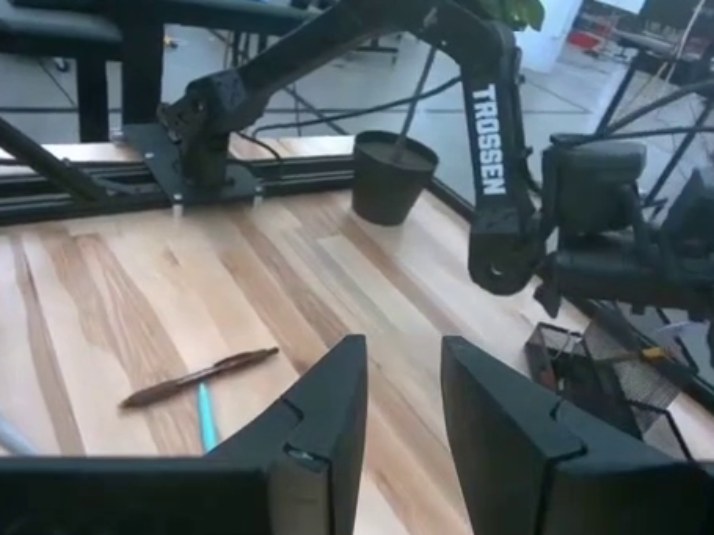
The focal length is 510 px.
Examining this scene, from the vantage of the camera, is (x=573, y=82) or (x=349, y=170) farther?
(x=573, y=82)

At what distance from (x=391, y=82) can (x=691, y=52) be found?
2.17m

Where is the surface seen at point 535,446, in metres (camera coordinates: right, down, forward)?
(0.022, 0.022, 0.062)

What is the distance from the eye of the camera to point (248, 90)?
1.892 ft

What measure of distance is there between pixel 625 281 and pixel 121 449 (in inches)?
15.91

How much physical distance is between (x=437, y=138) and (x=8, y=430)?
3.56 m

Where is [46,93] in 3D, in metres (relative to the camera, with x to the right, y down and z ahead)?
(-1.771, -0.993, 2.873)

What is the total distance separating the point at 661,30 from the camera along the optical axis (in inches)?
114.81

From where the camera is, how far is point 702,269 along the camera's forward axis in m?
0.38

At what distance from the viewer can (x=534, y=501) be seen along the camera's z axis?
6.3 centimetres

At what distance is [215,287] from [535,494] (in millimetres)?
498

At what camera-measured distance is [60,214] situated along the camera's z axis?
0.56m

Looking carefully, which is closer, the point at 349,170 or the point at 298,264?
the point at 298,264

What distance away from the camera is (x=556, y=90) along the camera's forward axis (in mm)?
4115

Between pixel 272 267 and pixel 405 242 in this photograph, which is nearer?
pixel 272 267

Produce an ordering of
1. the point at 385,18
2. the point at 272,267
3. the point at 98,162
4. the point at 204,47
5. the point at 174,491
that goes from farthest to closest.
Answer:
the point at 204,47, the point at 98,162, the point at 272,267, the point at 385,18, the point at 174,491

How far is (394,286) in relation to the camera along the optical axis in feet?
2.01

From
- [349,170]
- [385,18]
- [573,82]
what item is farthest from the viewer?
[573,82]

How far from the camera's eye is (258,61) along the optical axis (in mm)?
551

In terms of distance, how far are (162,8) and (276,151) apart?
16.01 inches

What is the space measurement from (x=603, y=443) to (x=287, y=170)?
723mm

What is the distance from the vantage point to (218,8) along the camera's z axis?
3.293 feet

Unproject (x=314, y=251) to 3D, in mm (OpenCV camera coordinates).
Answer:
(-52, -19, 630)
